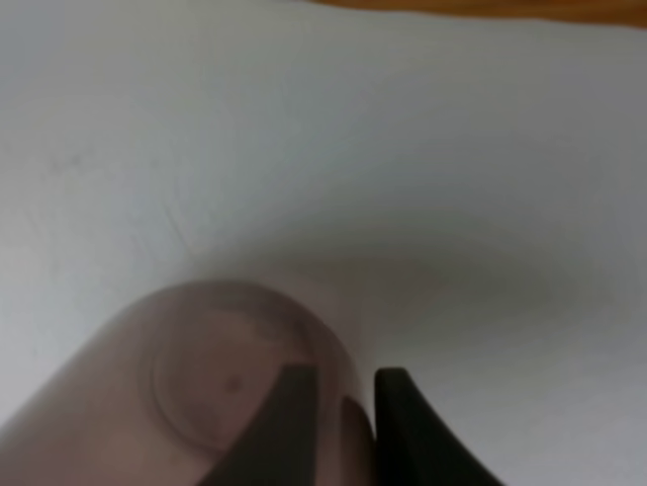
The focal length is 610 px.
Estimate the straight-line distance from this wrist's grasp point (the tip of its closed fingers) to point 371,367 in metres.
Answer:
0.029

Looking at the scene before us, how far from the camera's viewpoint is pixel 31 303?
153 millimetres

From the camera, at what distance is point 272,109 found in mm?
138

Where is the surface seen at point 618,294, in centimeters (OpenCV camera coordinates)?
(6.7, 1.1, 13.9)

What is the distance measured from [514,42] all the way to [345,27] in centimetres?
3.6

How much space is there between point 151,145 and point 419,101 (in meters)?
0.062

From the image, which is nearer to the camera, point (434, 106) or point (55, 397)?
point (434, 106)

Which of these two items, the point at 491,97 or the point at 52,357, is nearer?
the point at 491,97

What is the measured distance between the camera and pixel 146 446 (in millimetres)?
148

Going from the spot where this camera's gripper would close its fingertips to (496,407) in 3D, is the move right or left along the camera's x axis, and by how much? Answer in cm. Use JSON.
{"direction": "right", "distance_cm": 3.7}

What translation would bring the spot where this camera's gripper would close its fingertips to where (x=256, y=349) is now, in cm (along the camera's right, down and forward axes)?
(-2.1, -0.6, 2.7)

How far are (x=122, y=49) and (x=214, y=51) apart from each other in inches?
0.83

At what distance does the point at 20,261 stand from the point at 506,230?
0.382ft

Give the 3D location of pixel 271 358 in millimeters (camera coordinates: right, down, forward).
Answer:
(-12, 27, 146)

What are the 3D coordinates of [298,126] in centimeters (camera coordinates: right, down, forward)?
(-0.5, -2.7, 13.8)

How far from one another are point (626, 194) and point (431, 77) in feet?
0.163

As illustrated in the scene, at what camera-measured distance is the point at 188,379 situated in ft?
0.488

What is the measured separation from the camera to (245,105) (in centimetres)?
13.8

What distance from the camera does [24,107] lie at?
5.62 inches

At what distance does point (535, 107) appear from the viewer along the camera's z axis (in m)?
0.133

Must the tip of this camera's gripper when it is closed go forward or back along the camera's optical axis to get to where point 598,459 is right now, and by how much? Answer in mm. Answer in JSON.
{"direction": "back", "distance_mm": 19}

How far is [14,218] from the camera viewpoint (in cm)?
14.8

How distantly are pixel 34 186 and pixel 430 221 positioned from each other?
94 mm

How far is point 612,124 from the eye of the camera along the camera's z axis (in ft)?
0.433
